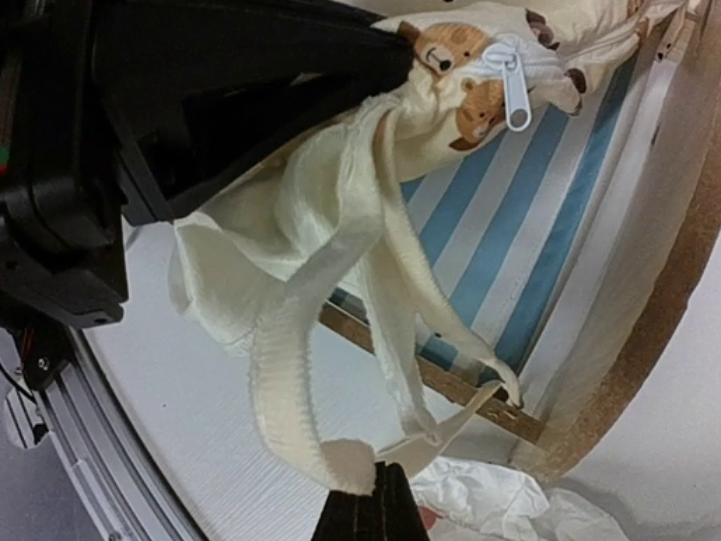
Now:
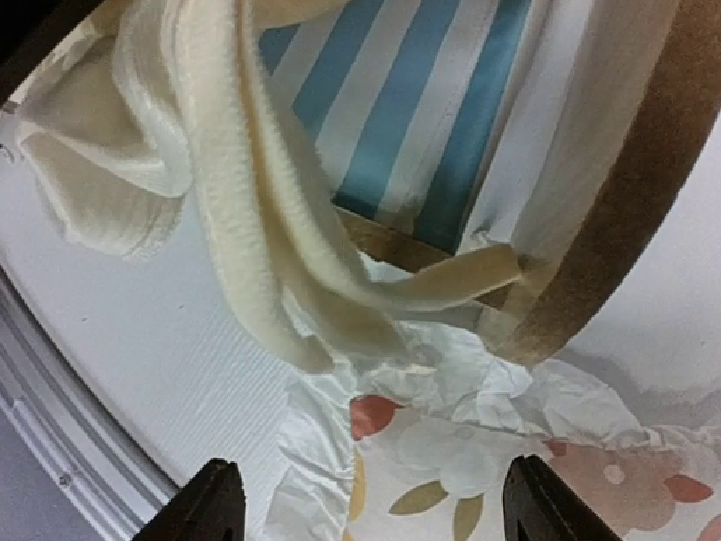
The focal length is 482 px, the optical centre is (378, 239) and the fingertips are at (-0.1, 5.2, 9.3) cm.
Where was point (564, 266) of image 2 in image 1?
[581, 416]
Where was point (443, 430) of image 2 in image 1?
[473, 538]
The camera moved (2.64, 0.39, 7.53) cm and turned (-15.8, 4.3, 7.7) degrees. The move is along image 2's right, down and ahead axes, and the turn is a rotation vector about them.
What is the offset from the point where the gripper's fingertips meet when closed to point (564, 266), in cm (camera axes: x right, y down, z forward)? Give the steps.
Match in image 1: (581, 416)
Lens distortion: too large to triangulate
Estimated depth ≈ 8.8 cm
Right of the camera ≈ 3.6 cm
Down from the camera ≈ 0.5 cm
From the fingertips = (right, down, depth) - fingertips = (3.6, 0.5, 8.8) - (-0.1, 5.2, 9.3) = (3.7, -4.7, -0.5) cm
Between the fingers? no
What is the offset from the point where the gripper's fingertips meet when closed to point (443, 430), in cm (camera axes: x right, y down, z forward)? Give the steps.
Match in image 1: (473, 538)
Lens distortion: too large to triangulate
Estimated depth ≈ 24.7 cm
Right of the camera ≈ 3.5 cm
Down from the camera ≈ 10.4 cm
From the fingertips = (right, down, depth) - fingertips = (3.5, 10.4, 24.7) - (-0.1, 5.2, 9.3) = (3.6, 5.2, 15.4) cm
Between the fingers? no
